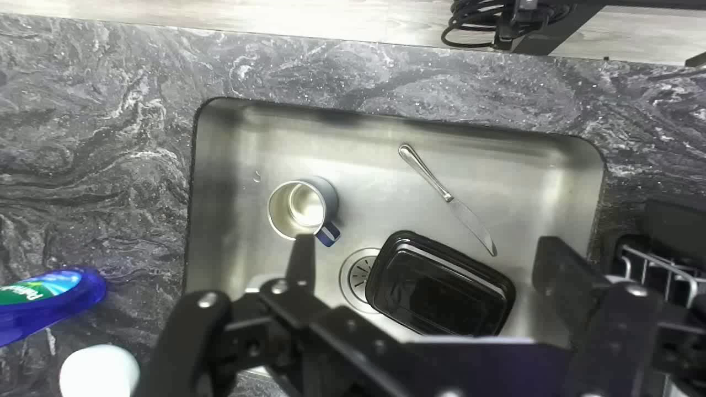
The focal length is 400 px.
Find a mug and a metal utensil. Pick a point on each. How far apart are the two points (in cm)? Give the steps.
Mug: pixel (302, 204), depth: about 69.3 cm
Metal utensil: pixel (461, 211), depth: about 64.2 cm
Difference in the image plane: about 25.9 cm
Depth difference = 69.3 - 64.2 = 5.1 cm
Total distance = sqrt(difference in the image plane^2 + depth difference^2) = sqrt(25.9^2 + 5.1^2) = 26.4 cm
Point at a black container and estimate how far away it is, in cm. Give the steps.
Pixel: (434, 290)
Opposite edges: (375, 261), (503, 324)
Apparent size = sqrt((503 - 375)^2 + (324 - 261)^2) = 143 px
Actual size: about 21.9 cm
Depth = focal length * actual size / apparent size = 400 * 21.9 / 143 = 61.3 cm
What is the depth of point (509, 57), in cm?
47.2
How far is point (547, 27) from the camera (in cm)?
54.6
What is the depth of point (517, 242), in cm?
63.2
